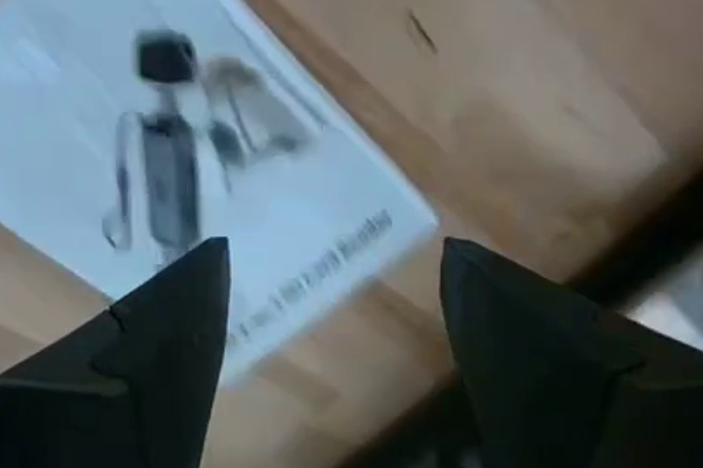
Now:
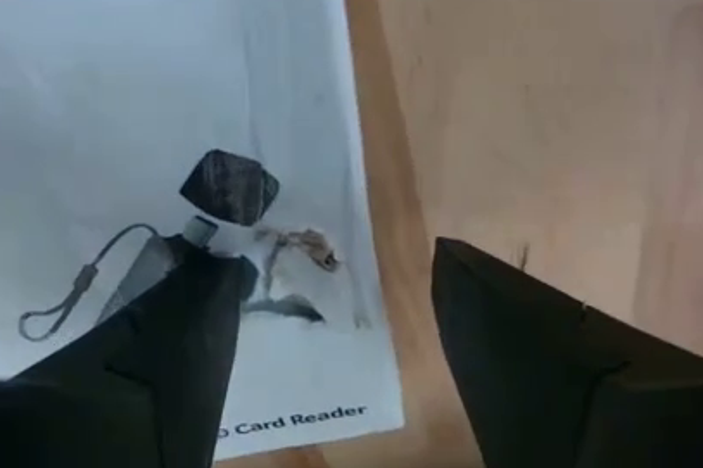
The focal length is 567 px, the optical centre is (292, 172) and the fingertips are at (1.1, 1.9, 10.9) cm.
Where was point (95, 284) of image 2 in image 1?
[131, 181]
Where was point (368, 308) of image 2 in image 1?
[317, 103]
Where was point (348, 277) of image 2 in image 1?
[279, 86]
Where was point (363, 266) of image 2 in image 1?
[285, 69]
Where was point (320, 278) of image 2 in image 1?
[270, 102]
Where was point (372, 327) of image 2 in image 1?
[332, 122]
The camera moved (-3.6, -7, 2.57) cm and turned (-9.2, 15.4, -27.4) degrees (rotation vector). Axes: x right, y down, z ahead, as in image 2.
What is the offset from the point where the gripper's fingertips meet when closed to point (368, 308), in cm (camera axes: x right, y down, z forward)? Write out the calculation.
In image 1: (317, 103)
Lens distortion: small
Without the rotation = (317, 103) rotated by (9.2, -15.4, 27.4) degrees = (220, -7)
Disparity in y = -7 − 308 = -315 px
Pixels from centre = -7 − 172 = -179 px
Depth = (focal length × move down − pixels from centre × move ahead) ÷ disparity = (567 × (-7) − (-179) × 2.57) ÷ (-315) = (-3969 − (-460.03)) ÷ (-315) = -3508.97 ÷ (-315) = 11.1 cm
Right of the camera = (x − centre x) × depth ÷ focal length = (368 − 292) × 11.1 ÷ 567 = 1.5 cm
Down from the camera = (y − centre y) × depth ÷ focal length = (308 − 172) × 11.1 ÷ 567 = 2.7 cm
From the fingertips = (right, down, depth) − fingertips = (1.5, 2.7, 11.1) − (1.1, 1.9, 10.9) = (0.4, 0.8, 0.2) cm
Would closing now pinch that exact spot? yes
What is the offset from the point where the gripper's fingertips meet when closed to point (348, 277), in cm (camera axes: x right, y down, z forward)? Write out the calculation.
In image 1: (279, 86)
Lens distortion: small
Without the rotation = (279, 86) rotated by (9.2, -15.4, 27.4) degrees = (192, -45)
Disparity in y = -45 − 277 = -322 px
Pixels from centre = -45 − 172 = -217 px
Depth = (focal length × move down − pixels from centre × move ahead) ÷ disparity = (567 × (-7) − (-217) × 2.57) ÷ (-322) = (-3969 − (-557.69)) ÷ (-322) = -3411.31 ÷ (-322) = 10.6 cm
Right of the camera = (x − centre x) × depth ÷ focal length = (348 − 292) × 10.6 ÷ 567 = 1.0 cm
Down from the camera = (y − centre y) × depth ÷ focal length = (277 − 172) × 10.6 ÷ 567 = 2.0 cm
From the fingertips = (right, down, depth) − fingertips = (1.0, 2.0, 10.6) − (1.1, 1.9, 10.9) = (-0.1, 0.1, -0.3) cm
Would closing now pinch that exact spot? yes
